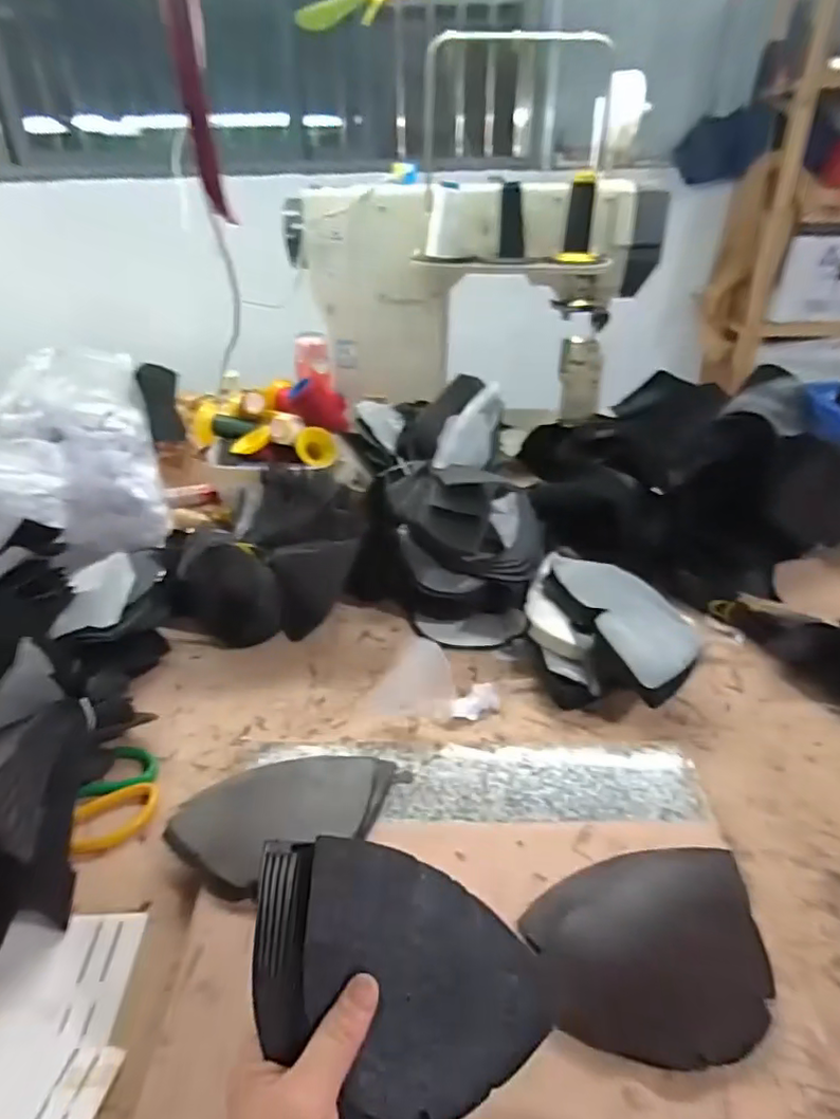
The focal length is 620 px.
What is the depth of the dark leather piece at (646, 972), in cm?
41.2
